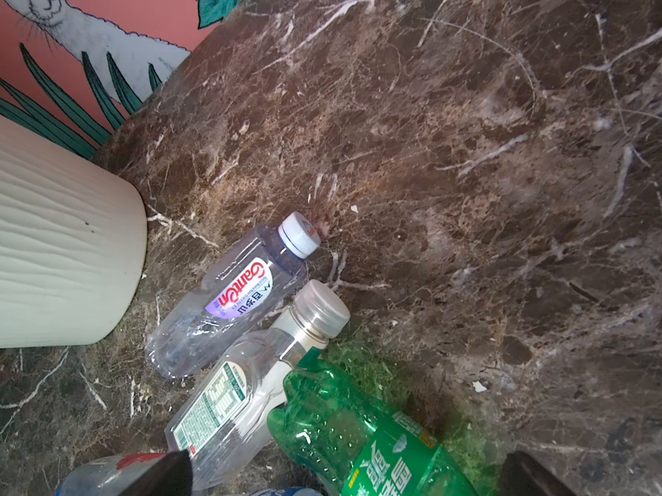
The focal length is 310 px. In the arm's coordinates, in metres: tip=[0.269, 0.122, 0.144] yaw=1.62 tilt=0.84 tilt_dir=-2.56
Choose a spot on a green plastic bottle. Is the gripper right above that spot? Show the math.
Green plastic bottle: at (387, 470)
Where the gripper would land: (440, 412)
Gap right in the image: about -0.015 m
Gap up in the image: about -0.020 m
Image right, in the arm's axes = (cos(yaw), sin(yaw)) = (cos(1.62), sin(1.62)) = (-0.049, 0.999)
Image up, in the arm's axes = (-sin(yaw), cos(yaw)) = (-0.999, -0.049)
Move = gap right * image right + gap up * image up = -0.015 * (-0.049, 0.999) + (-0.020) * (-0.999, -0.049) = (0.021, -0.014) m
Goal = tip + move = (0.269, 0.122) + (0.021, -0.014) = (0.290, 0.108) m
Distance to move = sqrt(0.021^2 + (-0.014)^2) = 0.025 m
Lined up (within 0.02 m)? 0.025 >= 0.02, so no
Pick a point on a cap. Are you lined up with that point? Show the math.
Cap: at (297, 231)
Where the gripper would land: (440, 412)
Gap right in the image: about -0.086 m
Gap up in the image: about 0.120 m
Image right, in the arm's axes = (cos(yaw), sin(yaw)) = (cos(1.62), sin(1.62)) = (-0.049, 0.999)
Image up, in the arm's axes = (-sin(yaw), cos(yaw)) = (-0.999, -0.049)
Move = gap right * image right + gap up * image up = -0.086 * (-0.049, 0.999) + 0.120 * (-0.999, -0.049) = (-0.116, -0.092) m
Goal = tip + move = (0.269, 0.122) + (-0.116, -0.092) = (0.153, 0.030) m
Distance to move = sqrt((-0.116)^2 + (-0.092)^2) = 0.148 m
Lined up (within 0.02 m)? 0.148 >= 0.02, so no
